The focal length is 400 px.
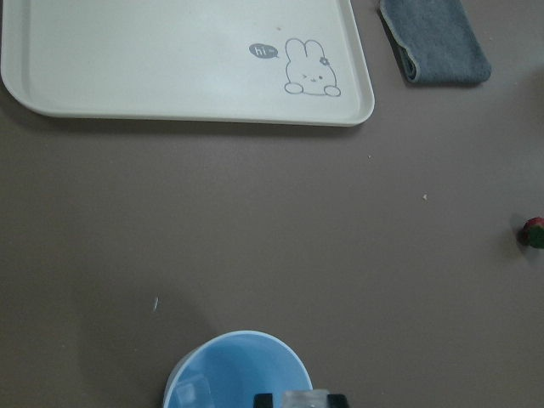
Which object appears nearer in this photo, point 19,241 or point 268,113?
point 19,241

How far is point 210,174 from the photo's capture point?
0.309 meters

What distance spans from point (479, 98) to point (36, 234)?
46.5 cm

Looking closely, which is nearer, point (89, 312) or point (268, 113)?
point (89, 312)

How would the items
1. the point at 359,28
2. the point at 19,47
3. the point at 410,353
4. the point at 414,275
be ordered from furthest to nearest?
the point at 359,28 > the point at 414,275 > the point at 410,353 > the point at 19,47

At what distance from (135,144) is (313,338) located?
198mm

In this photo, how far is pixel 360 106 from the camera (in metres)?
0.384

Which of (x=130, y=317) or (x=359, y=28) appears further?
(x=359, y=28)

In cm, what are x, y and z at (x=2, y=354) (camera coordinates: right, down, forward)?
(-15.7, 8.6, 22.9)

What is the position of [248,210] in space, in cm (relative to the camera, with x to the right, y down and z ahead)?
(-1.9, 0.3, 31.2)

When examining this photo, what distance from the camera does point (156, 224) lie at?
28.3cm

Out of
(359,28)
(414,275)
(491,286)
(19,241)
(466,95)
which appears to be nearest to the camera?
(19,241)

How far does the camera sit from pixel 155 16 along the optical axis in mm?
331

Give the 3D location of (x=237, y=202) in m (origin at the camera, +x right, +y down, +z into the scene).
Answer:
(-0.027, -0.003, 0.310)

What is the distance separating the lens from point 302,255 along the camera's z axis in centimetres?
31.7

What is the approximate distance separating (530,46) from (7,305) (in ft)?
2.134

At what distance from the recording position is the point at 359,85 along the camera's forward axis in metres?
0.392

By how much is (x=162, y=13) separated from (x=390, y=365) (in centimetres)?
34.7

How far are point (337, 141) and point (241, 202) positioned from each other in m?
0.115

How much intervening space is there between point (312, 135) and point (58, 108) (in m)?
0.202

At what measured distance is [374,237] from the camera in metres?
0.347

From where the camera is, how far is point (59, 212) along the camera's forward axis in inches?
10.31

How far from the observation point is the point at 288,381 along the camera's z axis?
0.220 m
